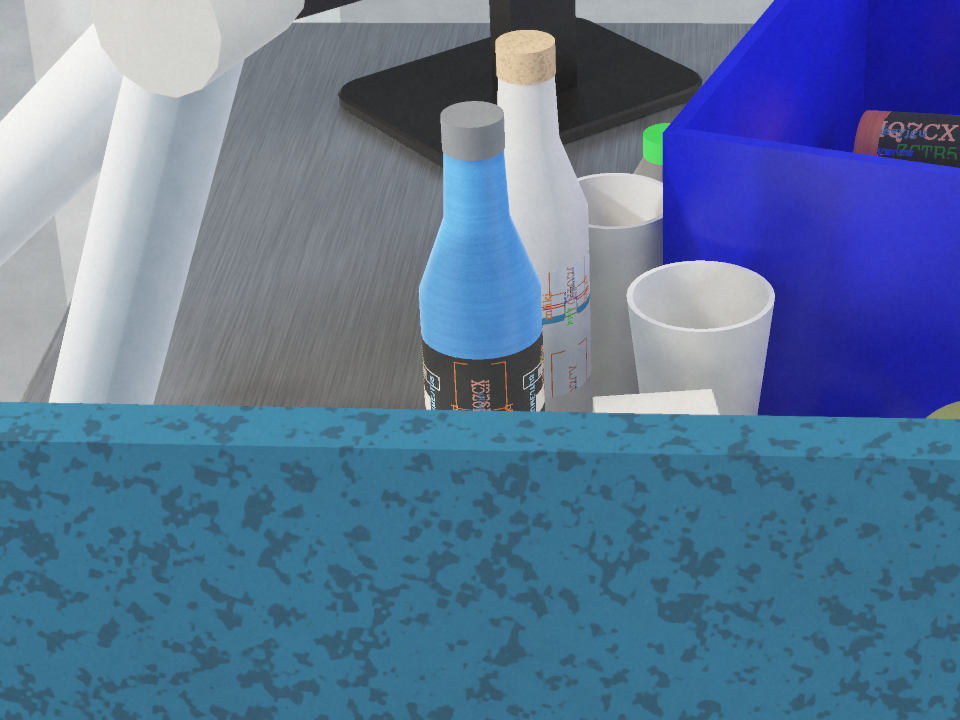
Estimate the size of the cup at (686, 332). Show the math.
True span ≈ 7.0 cm
Opposite edges: (630, 324), (767, 345)
Apparent span = √((767 − 630)² + (345 − 324)²) = 139 px
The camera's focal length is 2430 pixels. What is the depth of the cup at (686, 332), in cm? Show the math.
Distance = focal length × true span ÷ apparent span = 2430 × 7.0 ÷ 139 = 122.4 cm
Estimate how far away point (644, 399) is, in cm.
120.3
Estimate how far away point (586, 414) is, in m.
0.653
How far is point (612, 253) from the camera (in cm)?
129.7
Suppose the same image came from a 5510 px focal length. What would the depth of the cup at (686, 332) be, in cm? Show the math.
Distance = focal length × true span ÷ apparent span = 5510 × 7.0 ÷ 139 = 277.5 cm
